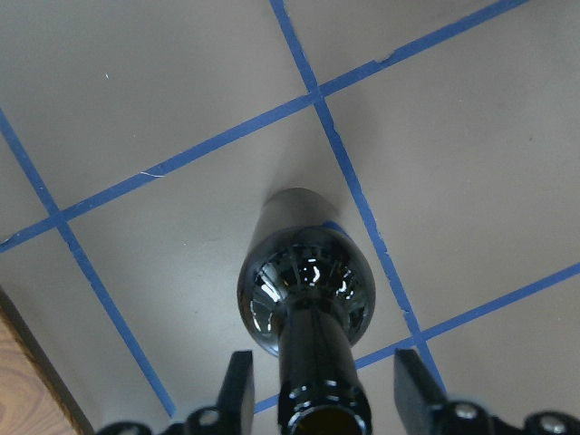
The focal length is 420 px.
Operator: What's the distance to the spot at pixel 178,332 from the camera position? Reply in plain English.
Robot: Its depth is about 38.4 cm.
Operator: What is the direct line distance between the spot at pixel 458,40 and the spot at pixel 410,323? Reply in plain English.
Robot: Just about 24.6 cm.
Operator: I'd like the distance from the camera to the spot at pixel 255,205. Reply in plain English.
Robot: Looks like 36.1 cm.
Operator: From the camera, how far is the spot at pixel 111,207? Reply in plain English.
Robot: 35.7 cm, roughly.
Operator: So which is further, the spot at pixel 458,40 or the spot at pixel 410,323? Reply in plain English.
Robot: The spot at pixel 410,323, it's more distant.
Operator: What distance separates the spot at pixel 178,332 from the spot at pixel 124,197? Reply in plain English.
Robot: That's roughly 13.1 cm.
